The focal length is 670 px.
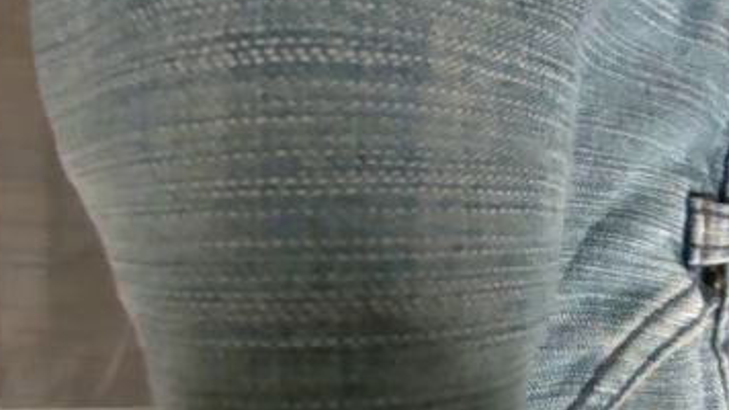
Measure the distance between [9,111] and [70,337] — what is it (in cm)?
5.4

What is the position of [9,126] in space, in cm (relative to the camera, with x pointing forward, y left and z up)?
(14.9, 7.8, 1.7)

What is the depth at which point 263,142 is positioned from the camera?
0.067 meters

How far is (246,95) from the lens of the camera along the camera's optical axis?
0.067 metres

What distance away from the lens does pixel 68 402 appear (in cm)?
16.3

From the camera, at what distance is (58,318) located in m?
0.159

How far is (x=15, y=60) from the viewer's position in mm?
147

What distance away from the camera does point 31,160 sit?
0.151m

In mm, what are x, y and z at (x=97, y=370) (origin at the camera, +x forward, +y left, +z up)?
(162, 64, -39)

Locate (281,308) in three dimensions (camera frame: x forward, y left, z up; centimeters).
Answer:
(6.7, 0.8, -1.0)

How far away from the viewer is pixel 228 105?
6.8 centimetres

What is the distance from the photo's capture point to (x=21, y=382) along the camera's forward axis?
0.161 metres

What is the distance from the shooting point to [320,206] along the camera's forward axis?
67mm
